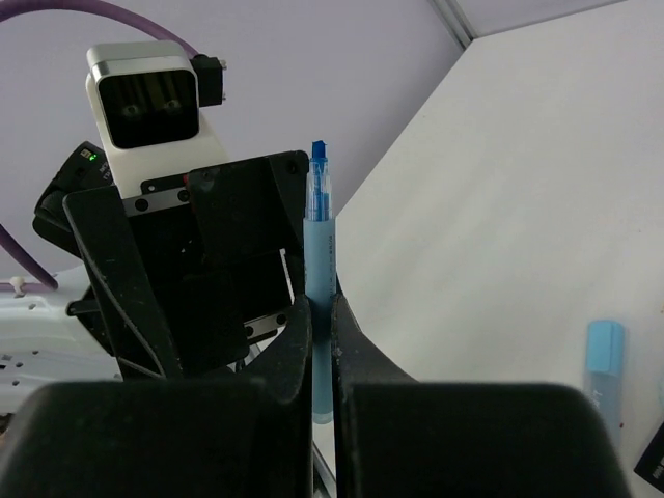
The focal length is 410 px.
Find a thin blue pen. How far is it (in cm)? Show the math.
Pixel: (319, 228)
Edges: (306, 283), (336, 282)
Span in the image = sqrt((336 - 306)^2 + (283 - 282)^2) = 30 px
Actual span: about 1.0 cm
Depth = focal length * actual span / span in the image = 410 * 1.0 / 30 = 13.7 cm
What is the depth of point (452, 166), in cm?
59.5
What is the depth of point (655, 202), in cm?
35.5
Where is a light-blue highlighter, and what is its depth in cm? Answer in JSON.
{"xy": [605, 363], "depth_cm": 29.6}
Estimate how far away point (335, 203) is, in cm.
81.6
